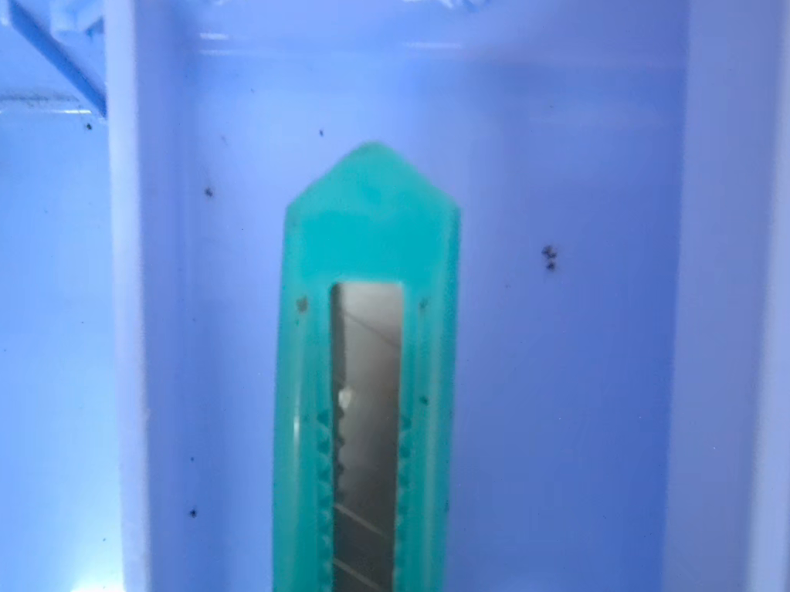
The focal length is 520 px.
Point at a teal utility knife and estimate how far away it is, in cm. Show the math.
Location: (367, 307)
Edge pixels: (275, 489), (446, 496)
Span in the image = sqrt((446 - 275)**2 + (496 - 489)**2) = 171 px
Physical span ~ 2.8 cm
Distance = focal length * physical span / span in the image = 520 * 2.8 / 171 = 8.5 cm
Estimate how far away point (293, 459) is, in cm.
8.3
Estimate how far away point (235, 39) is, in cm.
10.0
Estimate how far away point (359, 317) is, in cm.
8.2
